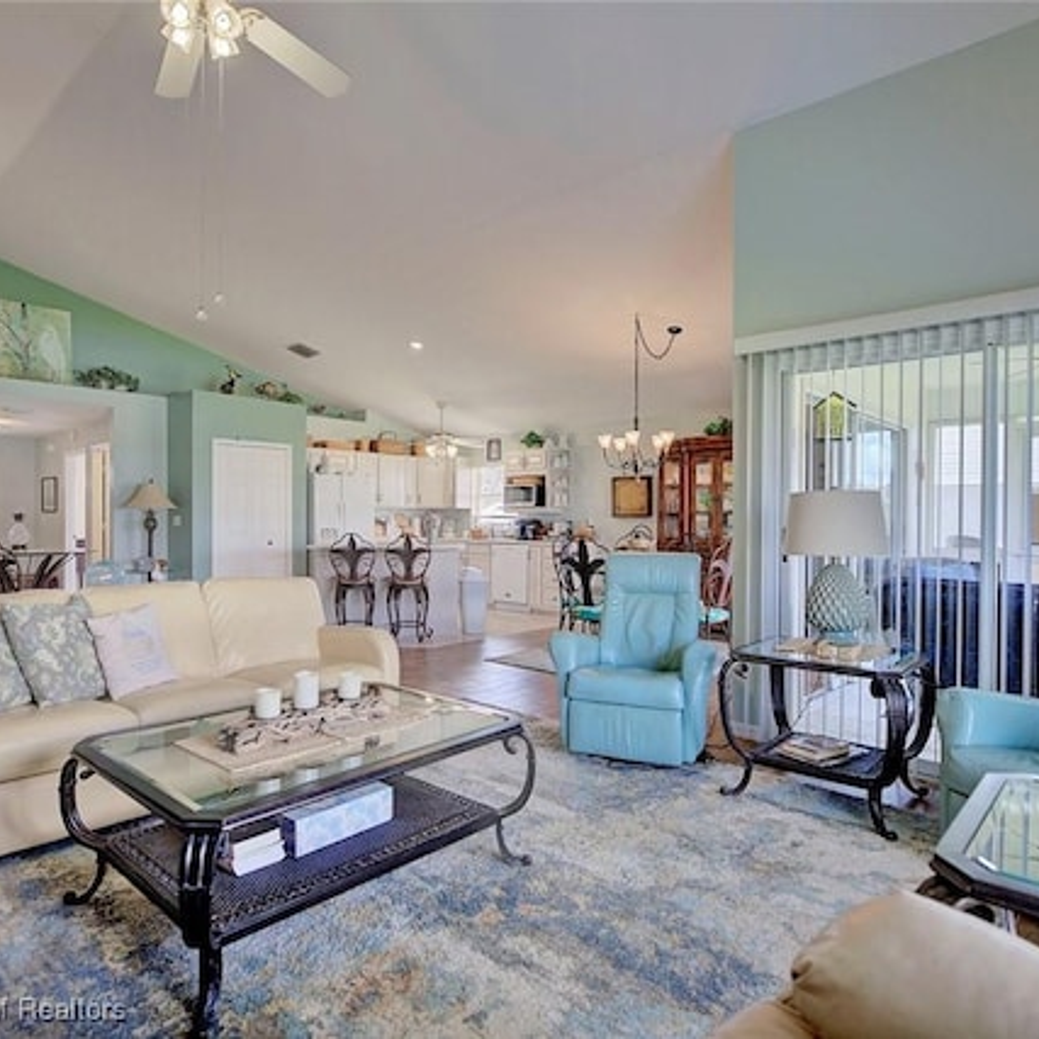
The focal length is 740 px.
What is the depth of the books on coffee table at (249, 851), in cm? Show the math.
Edges: (221, 861), (284, 845)
Real size ≈ 18.7 cm
Size in pixels = √((284 - 221)² + (861 - 845)²) = 65 px
Depth = focal length · real size / size in pixels = 740 · 18.7 / 65 = 212.9 cm
